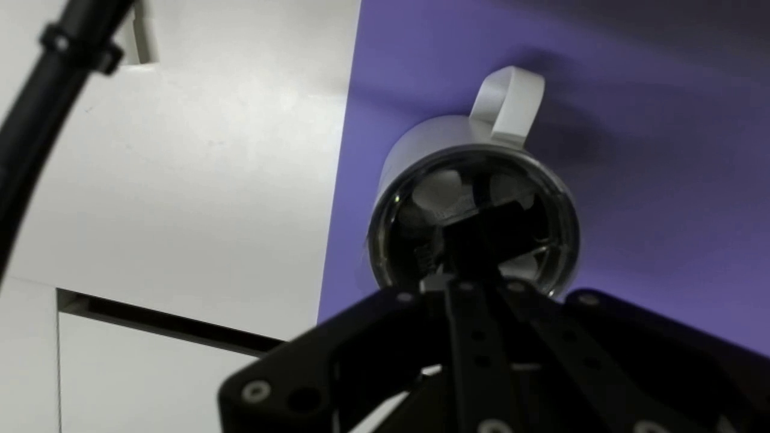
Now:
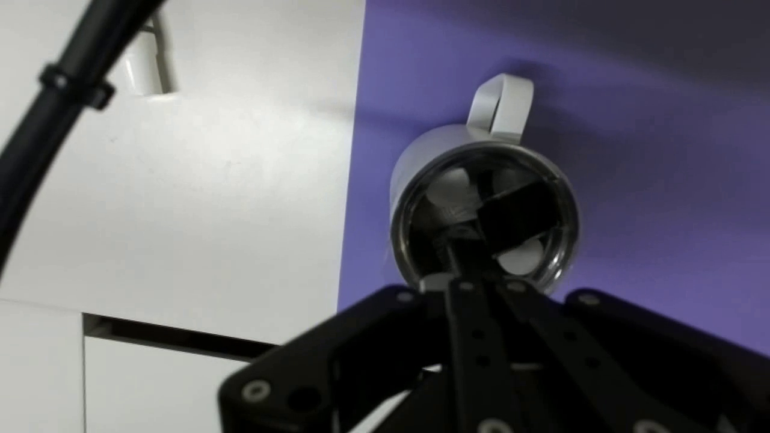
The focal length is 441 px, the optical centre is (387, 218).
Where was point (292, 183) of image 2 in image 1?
[278, 168]
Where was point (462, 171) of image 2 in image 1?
[454, 173]
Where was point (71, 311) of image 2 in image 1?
[45, 286]
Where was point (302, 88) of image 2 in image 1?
[292, 66]
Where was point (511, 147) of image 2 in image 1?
[512, 153]
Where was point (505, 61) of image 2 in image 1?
[517, 49]
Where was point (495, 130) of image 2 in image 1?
[497, 130]
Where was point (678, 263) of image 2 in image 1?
[686, 279]
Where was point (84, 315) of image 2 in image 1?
[59, 290]
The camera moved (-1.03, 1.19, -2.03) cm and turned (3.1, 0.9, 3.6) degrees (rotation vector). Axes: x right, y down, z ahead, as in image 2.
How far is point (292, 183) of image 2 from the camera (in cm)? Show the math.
Match in image 1: (278, 168)
Lens distortion: small
Without the rotation = (278, 168) rotated by (-3.1, -0.9, -3.6) degrees = (269, 199)
Parallax in x = 269 - 292 = -23 px
Pixels from centre = 269 - 387 = -118 px
Depth = (focal length * move right - pixels from centre * move ahead) / parallax = (441 * (-1.03) - (-118) * (-2.03)) / (-23) = (-454.23 - 239.54) / (-23) = -693.77 / (-23) = 30.2 cm
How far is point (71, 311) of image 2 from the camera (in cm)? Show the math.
Match in image 1: (45, 286)
Lens distortion: small
Without the rotation = (45, 286) rotated by (-3.1, -0.9, -3.6) degrees = (36, 334)
Parallax in x = 36 - 71 = -35 px
Pixels from centre = 36 - 387 = -351 px
Depth = (focal length * move right - pixels from centre * move ahead) / parallax = (441 * (-1.03) - (-351) * (-2.03)) / (-35) = (-454.23 - 712.53) / (-35) = -1166.76 / (-35) = 33.3 cm
